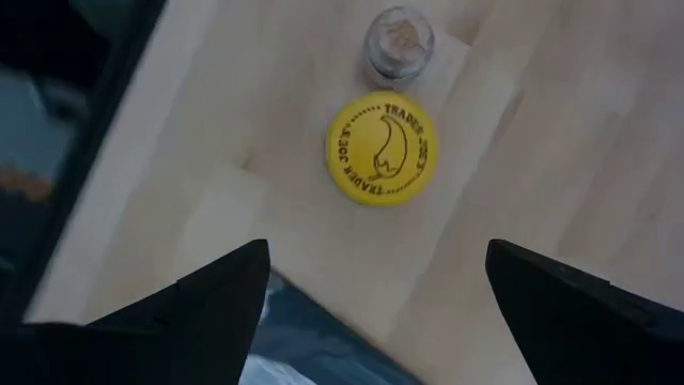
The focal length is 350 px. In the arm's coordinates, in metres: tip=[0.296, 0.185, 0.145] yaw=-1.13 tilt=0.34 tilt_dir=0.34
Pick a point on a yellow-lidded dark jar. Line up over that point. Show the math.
Yellow-lidded dark jar: at (382, 148)
Where the gripper would land: (351, 215)
Error right in the image ≈ 0.007 m
Error up in the image ≈ 0.038 m
Image right, in the arm's axes = (cos(yaw), sin(yaw)) = (cos(-1.13), sin(-1.13)) = (0.427, -0.904)
Image up, in the arm's axes = (-sin(yaw), cos(yaw)) = (0.904, 0.427)
Move = error right × image right + error up × image up = 0.007 × (0.427, -0.904) + 0.038 × (0.904, 0.427) = (0.037, 0.010) m
Goal = tip + move = (0.296, 0.185) + (0.037, 0.010) = (0.333, 0.195) m
Distance to move = √(0.037² + 0.010²) = 0.038 m
Lined up before moving (within 0.02 m)? 0.038 ≥ 0.02, so no
